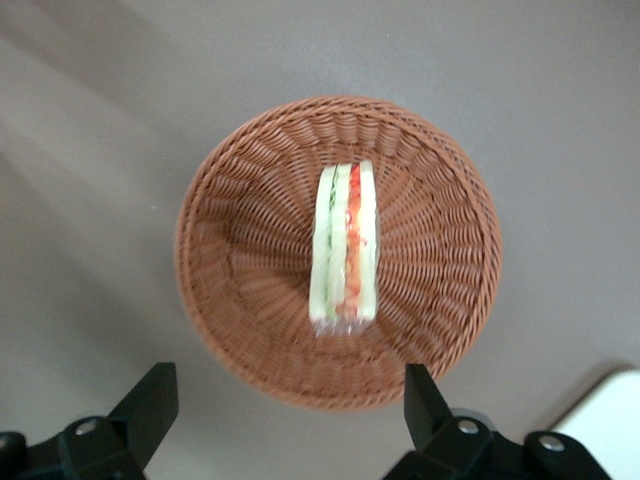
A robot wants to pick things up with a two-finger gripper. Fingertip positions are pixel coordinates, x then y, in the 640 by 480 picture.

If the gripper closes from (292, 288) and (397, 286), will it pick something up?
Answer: Yes

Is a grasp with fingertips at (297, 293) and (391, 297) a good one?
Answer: Yes

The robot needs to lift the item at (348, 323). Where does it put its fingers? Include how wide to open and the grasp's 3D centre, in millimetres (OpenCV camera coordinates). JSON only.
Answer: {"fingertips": [[304, 260], [387, 257]], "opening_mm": 64, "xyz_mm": [18, 11, 302]}

